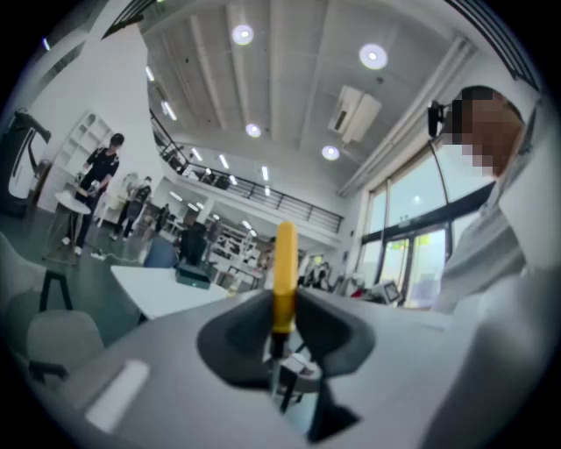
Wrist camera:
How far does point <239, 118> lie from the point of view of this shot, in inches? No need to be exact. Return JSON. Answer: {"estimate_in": 200}
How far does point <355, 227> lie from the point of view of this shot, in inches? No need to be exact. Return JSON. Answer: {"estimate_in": 145}
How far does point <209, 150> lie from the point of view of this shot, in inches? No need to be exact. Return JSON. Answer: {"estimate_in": 261}
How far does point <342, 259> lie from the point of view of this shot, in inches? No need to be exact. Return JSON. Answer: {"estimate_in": 150}
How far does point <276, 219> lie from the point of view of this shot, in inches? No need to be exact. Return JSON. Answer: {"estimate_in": 183}
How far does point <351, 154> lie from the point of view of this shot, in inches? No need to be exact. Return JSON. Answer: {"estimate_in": 147}
